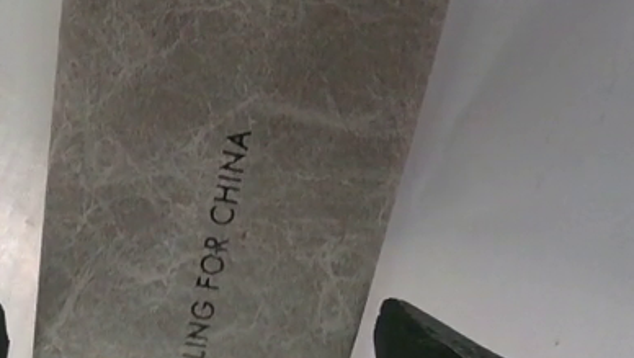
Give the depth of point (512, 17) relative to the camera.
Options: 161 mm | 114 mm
161 mm
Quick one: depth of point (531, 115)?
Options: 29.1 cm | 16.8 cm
16.8 cm
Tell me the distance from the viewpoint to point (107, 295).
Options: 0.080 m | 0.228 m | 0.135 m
0.135 m
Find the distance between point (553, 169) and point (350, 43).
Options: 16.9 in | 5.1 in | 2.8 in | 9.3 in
2.8 in
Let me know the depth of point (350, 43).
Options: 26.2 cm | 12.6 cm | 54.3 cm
12.6 cm
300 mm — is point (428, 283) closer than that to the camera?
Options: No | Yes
Yes
